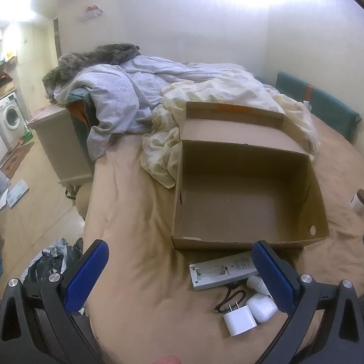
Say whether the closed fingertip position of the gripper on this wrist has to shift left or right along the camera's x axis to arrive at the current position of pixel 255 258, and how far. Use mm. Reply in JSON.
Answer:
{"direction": "right", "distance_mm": 49}

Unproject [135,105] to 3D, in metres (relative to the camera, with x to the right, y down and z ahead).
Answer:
(-0.159, -0.263, 0.536)

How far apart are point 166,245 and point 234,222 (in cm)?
14.5

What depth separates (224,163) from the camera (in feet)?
1.176

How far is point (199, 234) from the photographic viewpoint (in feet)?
1.055

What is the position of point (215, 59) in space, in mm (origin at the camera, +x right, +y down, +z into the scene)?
(340, -1249, 1413)

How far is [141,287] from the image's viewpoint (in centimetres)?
24.5

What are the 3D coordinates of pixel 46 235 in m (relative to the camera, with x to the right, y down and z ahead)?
(-0.822, 0.313, 0.769)

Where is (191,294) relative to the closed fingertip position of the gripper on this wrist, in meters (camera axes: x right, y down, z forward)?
(0.017, 0.143, 0.110)

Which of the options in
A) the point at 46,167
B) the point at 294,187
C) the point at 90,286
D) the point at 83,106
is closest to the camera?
the point at 90,286

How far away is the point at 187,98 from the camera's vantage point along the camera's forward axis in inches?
19.23

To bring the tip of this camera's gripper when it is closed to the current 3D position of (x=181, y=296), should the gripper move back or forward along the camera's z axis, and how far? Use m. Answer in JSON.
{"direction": "forward", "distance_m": 0.108}

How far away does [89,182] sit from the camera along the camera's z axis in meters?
0.924

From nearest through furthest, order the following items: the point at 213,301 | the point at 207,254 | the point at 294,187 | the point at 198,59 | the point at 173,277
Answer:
the point at 213,301 < the point at 173,277 < the point at 207,254 < the point at 294,187 < the point at 198,59

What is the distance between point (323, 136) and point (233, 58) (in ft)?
4.210

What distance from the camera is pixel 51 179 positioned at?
1109 millimetres

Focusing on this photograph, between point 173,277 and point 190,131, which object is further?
point 190,131

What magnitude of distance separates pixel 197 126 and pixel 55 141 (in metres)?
0.748

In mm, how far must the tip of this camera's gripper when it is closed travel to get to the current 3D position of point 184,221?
214

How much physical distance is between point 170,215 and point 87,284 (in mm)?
288

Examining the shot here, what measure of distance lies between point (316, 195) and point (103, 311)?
44.8 centimetres

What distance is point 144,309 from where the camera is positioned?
0.714 feet

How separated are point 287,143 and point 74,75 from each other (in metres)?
1.043

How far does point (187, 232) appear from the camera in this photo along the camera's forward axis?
324 mm

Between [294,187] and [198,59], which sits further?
[198,59]

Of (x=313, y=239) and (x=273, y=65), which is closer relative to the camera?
(x=313, y=239)

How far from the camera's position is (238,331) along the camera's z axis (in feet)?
0.567
